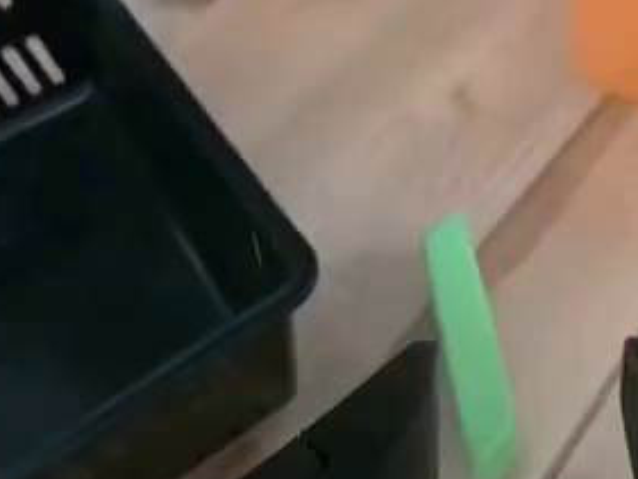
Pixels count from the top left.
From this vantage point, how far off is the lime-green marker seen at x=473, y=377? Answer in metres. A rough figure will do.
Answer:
About 0.14 metres.
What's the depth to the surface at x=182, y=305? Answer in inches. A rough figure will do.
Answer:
The camera is 7 inches from the surface at x=182, y=305.
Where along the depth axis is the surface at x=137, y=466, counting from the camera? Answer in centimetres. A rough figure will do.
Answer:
That's 14 centimetres.
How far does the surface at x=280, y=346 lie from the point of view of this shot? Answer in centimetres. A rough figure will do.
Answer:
13 centimetres, roughly.
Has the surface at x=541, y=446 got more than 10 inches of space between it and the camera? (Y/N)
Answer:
N.
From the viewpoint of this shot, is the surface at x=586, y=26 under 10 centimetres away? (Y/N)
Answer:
N.
